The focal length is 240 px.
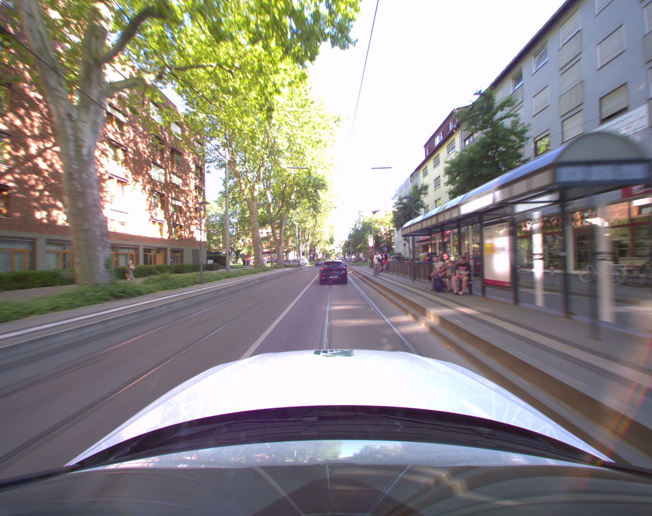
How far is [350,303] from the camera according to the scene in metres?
8.23

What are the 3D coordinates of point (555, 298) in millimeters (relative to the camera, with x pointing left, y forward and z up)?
(-7132, 7731, -1300)

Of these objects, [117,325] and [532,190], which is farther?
[117,325]

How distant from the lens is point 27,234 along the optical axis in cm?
1530

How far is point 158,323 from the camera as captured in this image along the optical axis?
6154mm

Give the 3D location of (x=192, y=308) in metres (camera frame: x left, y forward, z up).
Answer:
(4.52, 8.00, -1.67)

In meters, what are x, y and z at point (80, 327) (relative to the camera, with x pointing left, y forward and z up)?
(4.86, 4.74, -1.36)

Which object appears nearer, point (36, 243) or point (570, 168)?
point (570, 168)

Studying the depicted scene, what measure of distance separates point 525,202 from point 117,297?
1255 cm

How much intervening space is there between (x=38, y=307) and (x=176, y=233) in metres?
27.1

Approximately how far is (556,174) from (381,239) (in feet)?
220

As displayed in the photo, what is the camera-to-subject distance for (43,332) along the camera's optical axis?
442 centimetres

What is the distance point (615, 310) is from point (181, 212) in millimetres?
36834

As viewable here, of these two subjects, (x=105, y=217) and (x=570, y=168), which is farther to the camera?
(x=105, y=217)

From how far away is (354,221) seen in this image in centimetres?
6347

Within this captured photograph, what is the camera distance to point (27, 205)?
15293 mm

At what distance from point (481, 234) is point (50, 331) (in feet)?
33.7

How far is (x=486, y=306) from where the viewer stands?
224 inches

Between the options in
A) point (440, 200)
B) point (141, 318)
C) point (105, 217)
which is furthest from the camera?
point (440, 200)

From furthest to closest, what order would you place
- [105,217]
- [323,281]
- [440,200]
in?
[440,200]
[323,281]
[105,217]

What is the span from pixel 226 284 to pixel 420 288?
9338 millimetres

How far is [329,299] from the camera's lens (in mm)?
9128

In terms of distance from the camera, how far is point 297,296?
32.9 ft
